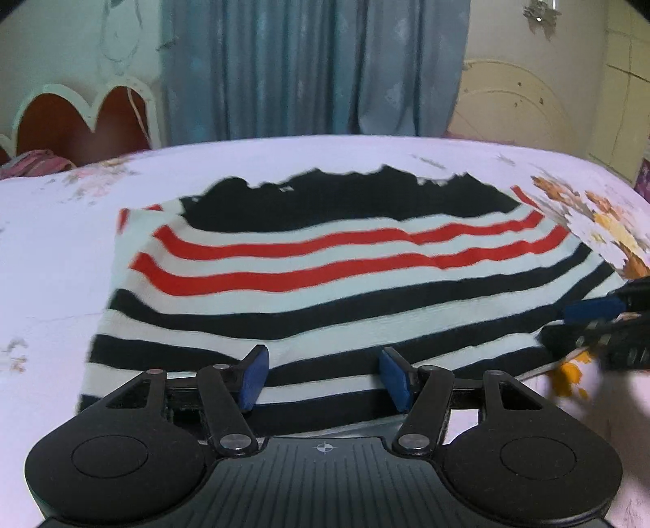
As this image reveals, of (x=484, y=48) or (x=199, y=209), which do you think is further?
(x=484, y=48)

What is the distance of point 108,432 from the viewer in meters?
0.051

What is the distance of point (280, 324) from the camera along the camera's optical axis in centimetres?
16.3

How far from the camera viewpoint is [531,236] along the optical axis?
248mm

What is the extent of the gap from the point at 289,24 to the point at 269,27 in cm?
8.9

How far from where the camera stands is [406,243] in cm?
23.0

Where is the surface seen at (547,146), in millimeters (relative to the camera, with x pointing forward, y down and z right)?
(1573, -898, 1601)

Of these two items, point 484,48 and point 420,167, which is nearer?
point 420,167

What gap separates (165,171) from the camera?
1.114ft

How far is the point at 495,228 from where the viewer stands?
25.6cm

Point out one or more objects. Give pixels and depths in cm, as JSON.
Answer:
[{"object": "grey-blue curtain", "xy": [309, 69], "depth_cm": 118.6}, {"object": "bed sheet", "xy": [61, 244], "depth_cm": 22.0}, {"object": "striped sweater", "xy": [345, 284], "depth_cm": 19.3}]

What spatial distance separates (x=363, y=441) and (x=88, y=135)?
1.746m

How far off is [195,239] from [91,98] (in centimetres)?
156.5

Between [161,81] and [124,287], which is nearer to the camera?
[124,287]

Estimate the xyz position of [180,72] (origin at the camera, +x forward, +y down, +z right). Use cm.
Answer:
(105.9, -91.9, -64.7)

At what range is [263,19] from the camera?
0.973m

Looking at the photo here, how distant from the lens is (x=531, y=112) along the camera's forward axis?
1.410m

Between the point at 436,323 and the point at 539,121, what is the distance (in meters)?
2.168
